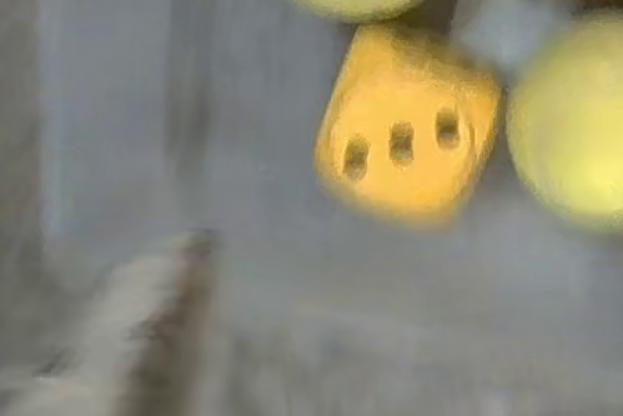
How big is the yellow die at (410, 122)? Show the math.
Physical span ≈ 5.7 cm
Edges: (378, 214), (440, 41)
Span in the image = √((440 − 378)² + (214 − 41)²) = 184 px
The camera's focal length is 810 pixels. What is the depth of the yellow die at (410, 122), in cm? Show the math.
Distance from the camera = focal length × physical span ÷ span in the image = 810 × 5.7 ÷ 184 = 25.1 cm
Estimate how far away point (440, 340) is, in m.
0.34
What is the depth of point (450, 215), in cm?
31.3
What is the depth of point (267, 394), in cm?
36.0
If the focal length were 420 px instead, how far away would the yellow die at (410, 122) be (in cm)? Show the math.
Distance from the camera = focal length × physical span ÷ span in the image = 420 × 5.7 ÷ 184 = 13.0 cm
